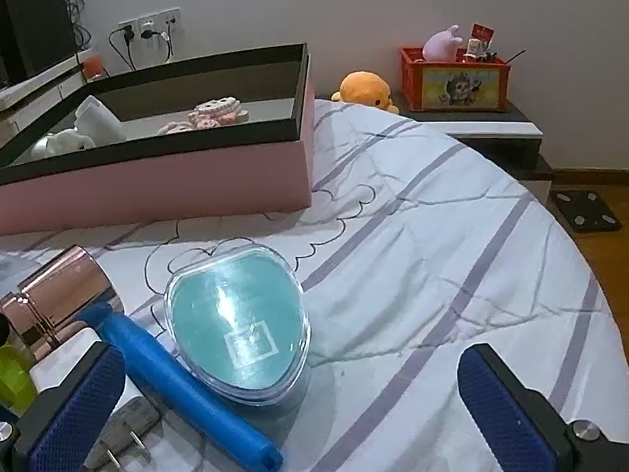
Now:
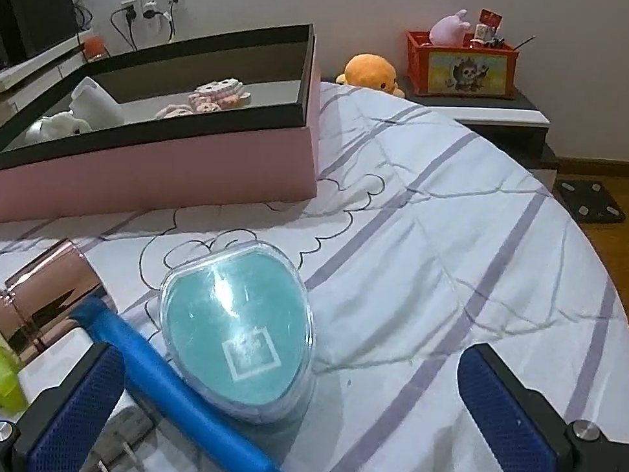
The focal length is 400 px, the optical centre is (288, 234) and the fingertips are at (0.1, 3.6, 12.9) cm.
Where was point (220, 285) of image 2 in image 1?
[221, 284]
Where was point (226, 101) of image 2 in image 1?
[225, 119]
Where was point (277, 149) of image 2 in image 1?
[273, 162]
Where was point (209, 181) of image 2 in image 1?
[209, 193]
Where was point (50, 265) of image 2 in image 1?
[61, 269]
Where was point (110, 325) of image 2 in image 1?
[118, 326]
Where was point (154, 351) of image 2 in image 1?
[162, 348]
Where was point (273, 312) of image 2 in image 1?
[271, 308]
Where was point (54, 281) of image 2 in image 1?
[66, 284]
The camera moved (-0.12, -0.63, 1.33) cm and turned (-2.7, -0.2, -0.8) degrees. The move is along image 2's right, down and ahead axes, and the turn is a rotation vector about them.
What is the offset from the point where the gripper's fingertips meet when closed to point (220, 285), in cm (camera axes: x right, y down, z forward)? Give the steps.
In image 1: (221, 284)
Lens distortion: small
With the camera's turn undone = (221, 284) rotated by (2.7, 0.2, 0.8) degrees = (222, 264)
Disparity in y = 264 − 285 = -21 px
Pixels from centre = 264 − 234 = 30 px
Depth = (focal length × move down − pixels from centre × move ahead) ÷ disparity = (400 × (-0.63) − 30 × 1.33) ÷ (-21) = (-252 − 39.9) ÷ (-21) = -291.9 ÷ (-21) = 13.9 cm
Right of the camera = (x − centre x) × depth ÷ focal length = (220 − 288) × 13.9 ÷ 400 = -2.4 cm
Down from the camera = (y − centre y) × depth ÷ focal length = (285 − 234) × 13.9 ÷ 400 = 1.8 cm
From the fingertips = (right, down, depth) − fingertips = (-2.4, 1.8, 13.9) − (0.1, 3.6, 12.9) = (-2.5, -1.8, 1.0) cm
Between the fingers? maybe
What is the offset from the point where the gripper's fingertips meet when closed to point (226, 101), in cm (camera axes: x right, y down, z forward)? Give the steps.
In image 1: (225, 119)
Lens distortion: small
With the camera's turn undone = (225, 119) rotated by (2.7, 0.2, 0.8) degrees = (227, 97)
Disparity in y = 97 − 101 = -4 px, too small to triangulate
Estimated depth ≈ 30.8 cm
Right of the camera ≈ -5.0 cm
Down from the camera ≈ -10.7 cm
From the fingertips = (right, down, depth) − fingertips = (-5.0, -10.7, 30.8) − (0.1, 3.6, 12.9) = (-5.1, -14.3, 17.9) cm
Between the fingers? no
